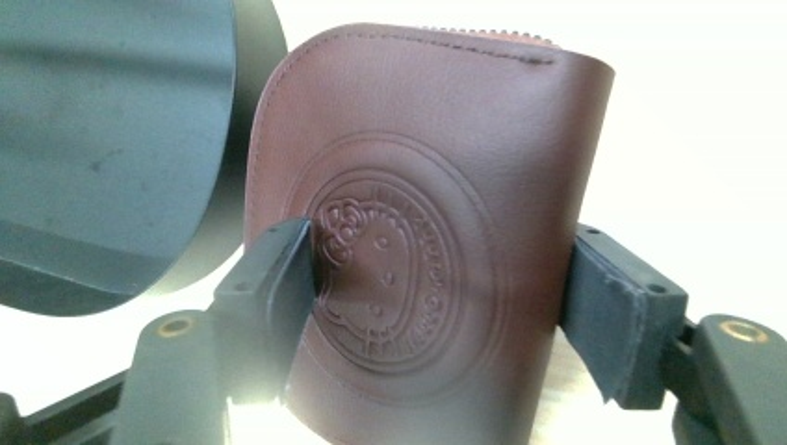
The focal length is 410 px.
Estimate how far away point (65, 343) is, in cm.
17.1
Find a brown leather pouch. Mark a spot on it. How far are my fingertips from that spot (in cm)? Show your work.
Where the fingertips would meet: pixel (424, 245), depth ≈ 11.2 cm
Brown leather pouch: pixel (424, 138), depth ≈ 7.7 cm
Ahead = object depth − fingertip depth = 7.7 − 11.2 = -3.5 cm
Right of the fingertips ≈ -0.3 cm
Down from the fingertips ≈ -2.3 cm
Straight-line distance = √(ahead² + right² + down²) = √((-3.5)² + (-0.3)² + (-2.3)²) = 4.2 cm
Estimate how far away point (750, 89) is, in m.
0.10
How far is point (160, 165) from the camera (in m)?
0.15
